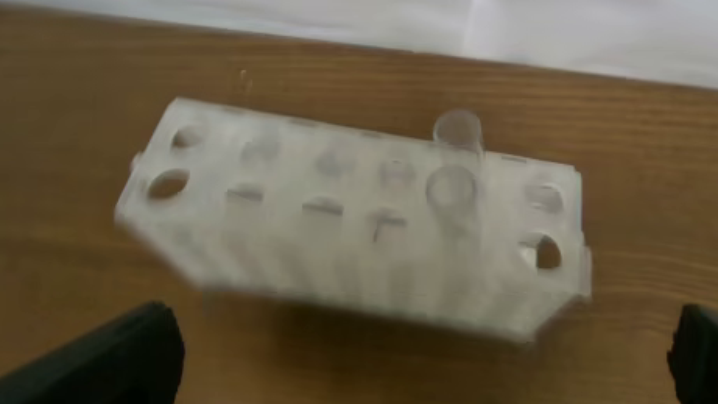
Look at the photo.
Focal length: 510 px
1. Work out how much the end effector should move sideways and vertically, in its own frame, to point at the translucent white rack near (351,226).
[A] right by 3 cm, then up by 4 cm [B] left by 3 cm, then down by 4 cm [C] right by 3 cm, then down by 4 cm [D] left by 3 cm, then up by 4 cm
B
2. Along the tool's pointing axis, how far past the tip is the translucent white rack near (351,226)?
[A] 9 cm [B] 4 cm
A
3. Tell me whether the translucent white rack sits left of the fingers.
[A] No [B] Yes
B
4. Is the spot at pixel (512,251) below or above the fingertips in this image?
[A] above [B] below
A
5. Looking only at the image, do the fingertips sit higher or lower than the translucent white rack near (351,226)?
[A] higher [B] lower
B
